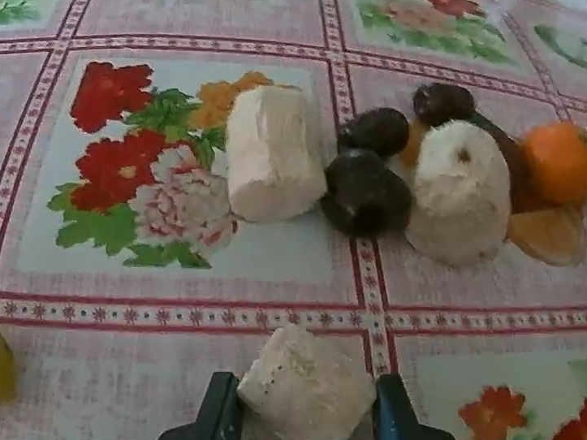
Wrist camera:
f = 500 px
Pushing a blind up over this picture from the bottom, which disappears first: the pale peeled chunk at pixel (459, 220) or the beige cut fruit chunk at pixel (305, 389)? The beige cut fruit chunk
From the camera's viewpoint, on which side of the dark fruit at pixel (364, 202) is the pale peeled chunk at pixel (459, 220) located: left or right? Right
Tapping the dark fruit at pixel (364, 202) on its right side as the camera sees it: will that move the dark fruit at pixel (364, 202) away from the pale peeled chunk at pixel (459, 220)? Yes
